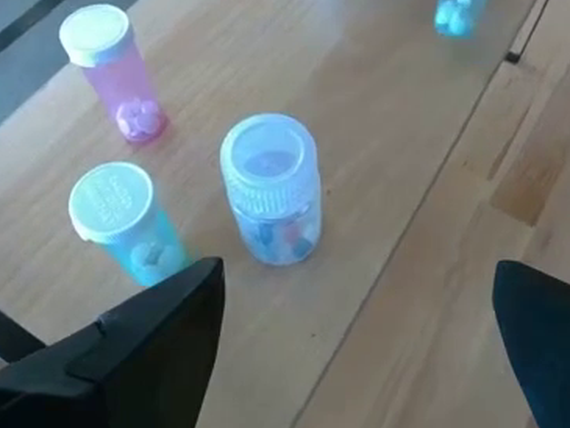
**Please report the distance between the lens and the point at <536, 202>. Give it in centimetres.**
Roughly 37.5cm.

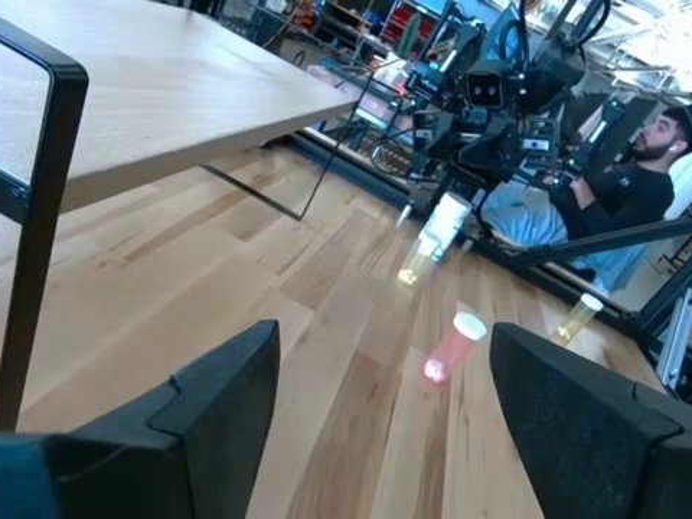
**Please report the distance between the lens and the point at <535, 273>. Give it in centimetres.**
Roughly 72.0cm.

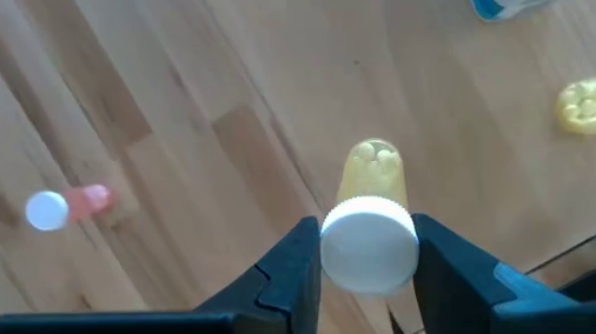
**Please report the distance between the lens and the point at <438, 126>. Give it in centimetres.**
Roughly 15.9cm.

